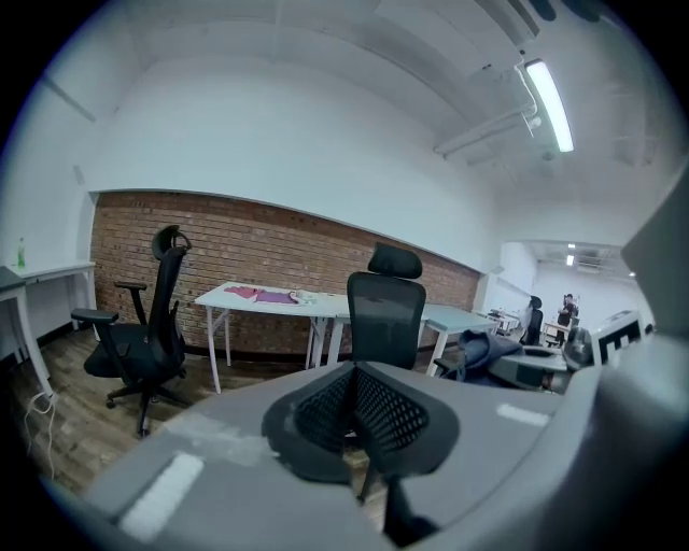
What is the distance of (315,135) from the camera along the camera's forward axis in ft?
3.513

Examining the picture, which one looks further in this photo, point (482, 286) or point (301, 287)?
point (482, 286)

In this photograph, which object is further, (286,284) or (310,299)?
(286,284)

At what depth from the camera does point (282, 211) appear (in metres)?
1.222

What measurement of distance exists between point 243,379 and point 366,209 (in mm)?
1777

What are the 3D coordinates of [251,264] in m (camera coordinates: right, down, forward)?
(-0.814, -0.161, 1.205)

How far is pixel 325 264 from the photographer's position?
144.3 centimetres

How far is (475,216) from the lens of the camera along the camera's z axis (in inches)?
78.93

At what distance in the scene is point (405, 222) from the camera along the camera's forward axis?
5.073 ft

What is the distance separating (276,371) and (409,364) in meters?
1.130

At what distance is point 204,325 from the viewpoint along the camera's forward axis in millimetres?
1112

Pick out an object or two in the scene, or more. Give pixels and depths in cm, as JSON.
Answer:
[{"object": "chair", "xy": [385, 312], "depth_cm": 78.7}]

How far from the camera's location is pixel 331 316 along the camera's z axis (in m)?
0.914

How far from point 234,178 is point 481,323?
8.264ft

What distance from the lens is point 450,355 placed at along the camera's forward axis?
215.6 cm

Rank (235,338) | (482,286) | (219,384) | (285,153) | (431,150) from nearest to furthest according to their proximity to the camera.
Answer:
(219,384) < (285,153) < (235,338) < (431,150) < (482,286)

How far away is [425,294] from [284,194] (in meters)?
1.226

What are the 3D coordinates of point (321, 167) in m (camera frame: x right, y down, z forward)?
(-0.241, -0.957, 1.153)
